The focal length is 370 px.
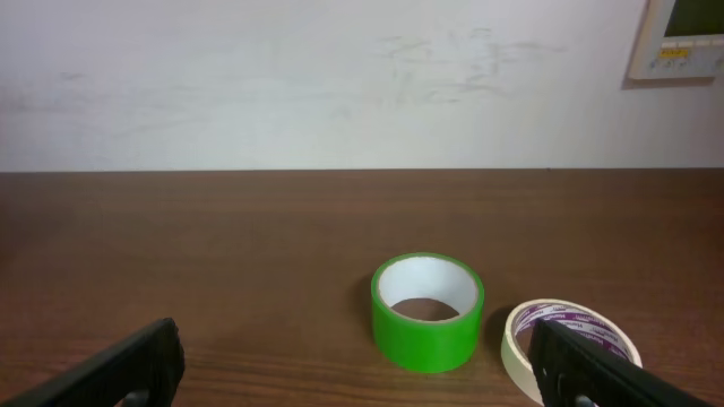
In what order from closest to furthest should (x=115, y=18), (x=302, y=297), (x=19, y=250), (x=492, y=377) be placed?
(x=492, y=377)
(x=302, y=297)
(x=19, y=250)
(x=115, y=18)

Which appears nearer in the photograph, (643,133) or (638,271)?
(638,271)

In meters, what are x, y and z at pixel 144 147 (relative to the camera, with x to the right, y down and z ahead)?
(-0.384, -0.098, 0.653)

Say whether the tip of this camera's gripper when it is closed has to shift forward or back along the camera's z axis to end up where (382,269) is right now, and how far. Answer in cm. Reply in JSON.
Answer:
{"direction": "forward", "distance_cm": 22.2}

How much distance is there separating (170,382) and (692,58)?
2.270 ft

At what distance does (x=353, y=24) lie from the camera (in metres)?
0.529

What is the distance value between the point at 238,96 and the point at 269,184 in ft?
0.498

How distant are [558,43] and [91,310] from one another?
66.1cm

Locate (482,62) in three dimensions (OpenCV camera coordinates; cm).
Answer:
(18.2, -20.6, 53.9)

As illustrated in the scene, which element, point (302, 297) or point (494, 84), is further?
point (494, 84)

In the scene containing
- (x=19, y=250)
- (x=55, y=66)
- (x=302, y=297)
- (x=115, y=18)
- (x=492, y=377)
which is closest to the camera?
(x=492, y=377)

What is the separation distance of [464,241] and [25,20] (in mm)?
731

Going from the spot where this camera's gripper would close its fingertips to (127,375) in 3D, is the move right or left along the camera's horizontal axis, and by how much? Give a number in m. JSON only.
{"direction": "left", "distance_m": 0.046}

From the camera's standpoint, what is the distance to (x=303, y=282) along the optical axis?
0.386 m

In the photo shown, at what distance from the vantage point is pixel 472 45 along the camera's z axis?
52.9cm

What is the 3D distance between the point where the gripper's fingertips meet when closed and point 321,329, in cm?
24.7

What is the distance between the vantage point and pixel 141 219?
519 millimetres

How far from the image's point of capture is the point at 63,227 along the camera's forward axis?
50.9cm

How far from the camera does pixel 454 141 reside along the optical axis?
1.974ft

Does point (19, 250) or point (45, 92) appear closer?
point (19, 250)

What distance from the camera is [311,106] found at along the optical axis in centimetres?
59.3

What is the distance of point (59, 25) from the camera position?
56.4 centimetres

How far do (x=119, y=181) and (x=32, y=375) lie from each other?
1.370 ft

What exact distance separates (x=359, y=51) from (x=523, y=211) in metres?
0.329

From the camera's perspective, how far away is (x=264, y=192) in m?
0.578

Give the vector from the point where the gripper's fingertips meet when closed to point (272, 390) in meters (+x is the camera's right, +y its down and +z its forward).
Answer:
(-0.065, 0.108, 0.182)

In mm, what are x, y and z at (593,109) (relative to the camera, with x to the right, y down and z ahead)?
(359, -142, 556)
